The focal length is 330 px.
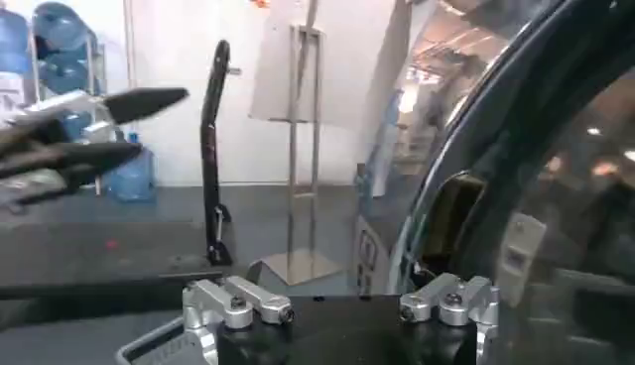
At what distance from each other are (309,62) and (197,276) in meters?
0.917

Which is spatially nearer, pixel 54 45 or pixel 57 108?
pixel 57 108

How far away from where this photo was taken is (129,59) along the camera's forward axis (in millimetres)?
2615

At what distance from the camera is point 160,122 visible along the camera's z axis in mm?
2799

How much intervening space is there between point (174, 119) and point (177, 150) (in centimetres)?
26.6

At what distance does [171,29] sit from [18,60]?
41.15 inches

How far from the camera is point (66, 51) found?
2.262m

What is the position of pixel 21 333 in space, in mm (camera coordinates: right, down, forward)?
(-831, 400, 902)

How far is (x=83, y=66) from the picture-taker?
7.717ft

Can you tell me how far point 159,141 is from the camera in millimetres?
2824

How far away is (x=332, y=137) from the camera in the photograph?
3219mm

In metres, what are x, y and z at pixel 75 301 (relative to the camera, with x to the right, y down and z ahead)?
(-0.797, 0.363, 1.054)

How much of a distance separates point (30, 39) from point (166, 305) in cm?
235.6

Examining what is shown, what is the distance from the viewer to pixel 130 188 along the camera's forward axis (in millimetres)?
2366

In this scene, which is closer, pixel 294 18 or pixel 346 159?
pixel 294 18

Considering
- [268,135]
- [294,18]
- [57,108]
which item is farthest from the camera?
[268,135]

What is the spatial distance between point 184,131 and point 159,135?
8.04 inches

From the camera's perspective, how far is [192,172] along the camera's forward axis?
297.3cm

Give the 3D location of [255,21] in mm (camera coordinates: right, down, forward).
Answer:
(-588, -1491, 2910)

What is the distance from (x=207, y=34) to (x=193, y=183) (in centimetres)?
130.9

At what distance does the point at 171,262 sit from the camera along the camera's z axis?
3.349 feet

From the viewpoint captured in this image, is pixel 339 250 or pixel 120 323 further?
pixel 339 250

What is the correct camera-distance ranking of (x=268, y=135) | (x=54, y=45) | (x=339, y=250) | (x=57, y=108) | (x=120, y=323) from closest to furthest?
(x=57, y=108) < (x=120, y=323) < (x=339, y=250) < (x=54, y=45) < (x=268, y=135)
